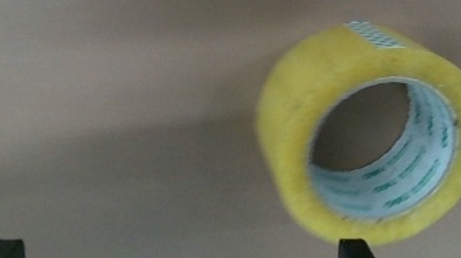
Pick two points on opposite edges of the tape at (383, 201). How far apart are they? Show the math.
Physical size ≈ 11.4 cm
Edge pixels: (332, 27), (414, 233)
Size in pixels = √((414 - 332)² + (233 - 27)²) = 222 px
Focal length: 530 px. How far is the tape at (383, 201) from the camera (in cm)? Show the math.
Distance from the camera = focal length · physical size / size in pixels = 530 · 11.4 / 222 = 27.2 cm
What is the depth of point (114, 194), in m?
0.30
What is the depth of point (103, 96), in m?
0.29
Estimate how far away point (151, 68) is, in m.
0.29
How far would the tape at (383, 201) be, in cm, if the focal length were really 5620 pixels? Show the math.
Distance from the camera = focal length · physical size / size in pixels = 5620 · 11.4 / 222 = 288.6 cm
